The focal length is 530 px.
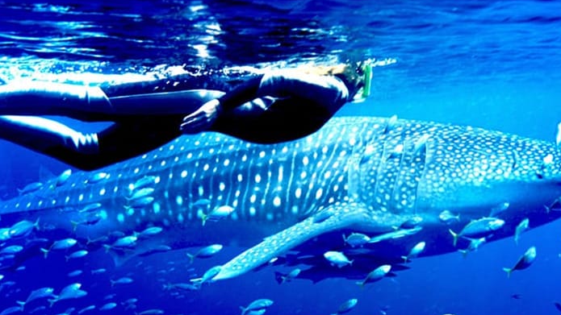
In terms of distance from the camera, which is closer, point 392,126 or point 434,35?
point 392,126

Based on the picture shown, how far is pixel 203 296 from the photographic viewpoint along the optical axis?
74.7ft

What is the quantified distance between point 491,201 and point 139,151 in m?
4.86

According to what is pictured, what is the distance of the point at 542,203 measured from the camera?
733cm

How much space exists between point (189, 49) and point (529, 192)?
6.93m

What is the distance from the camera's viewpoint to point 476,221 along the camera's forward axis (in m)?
7.17

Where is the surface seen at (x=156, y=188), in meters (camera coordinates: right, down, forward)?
(-2.10, 0.55, 9.48)

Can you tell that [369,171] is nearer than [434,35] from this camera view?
Yes

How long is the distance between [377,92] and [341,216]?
82.1ft

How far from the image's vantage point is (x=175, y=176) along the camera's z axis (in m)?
9.37

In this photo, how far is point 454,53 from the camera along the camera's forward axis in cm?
1822

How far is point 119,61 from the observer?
11.9m

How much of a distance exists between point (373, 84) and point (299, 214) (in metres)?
19.2

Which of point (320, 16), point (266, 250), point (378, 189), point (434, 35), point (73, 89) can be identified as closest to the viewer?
point (73, 89)

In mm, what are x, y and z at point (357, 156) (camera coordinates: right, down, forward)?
(1210, -10, 8199)

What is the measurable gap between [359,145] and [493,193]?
221 centimetres

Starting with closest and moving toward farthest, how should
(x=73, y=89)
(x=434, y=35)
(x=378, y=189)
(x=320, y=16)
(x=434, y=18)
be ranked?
(x=73, y=89)
(x=378, y=189)
(x=320, y=16)
(x=434, y=18)
(x=434, y=35)

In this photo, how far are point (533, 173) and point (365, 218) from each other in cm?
246

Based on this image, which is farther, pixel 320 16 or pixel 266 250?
pixel 320 16

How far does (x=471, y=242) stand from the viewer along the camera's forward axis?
7.73 m

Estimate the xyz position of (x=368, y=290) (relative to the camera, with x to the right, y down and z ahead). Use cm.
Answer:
(460, 695, 2734)

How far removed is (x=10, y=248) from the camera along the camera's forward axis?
10.9 metres

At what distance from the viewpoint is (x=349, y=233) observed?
801 centimetres
